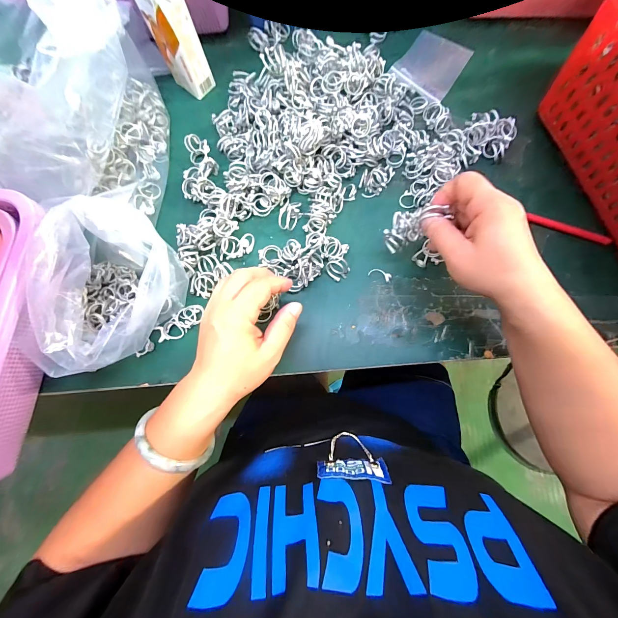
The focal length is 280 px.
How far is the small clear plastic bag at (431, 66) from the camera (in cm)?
39.7
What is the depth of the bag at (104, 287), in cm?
28.2
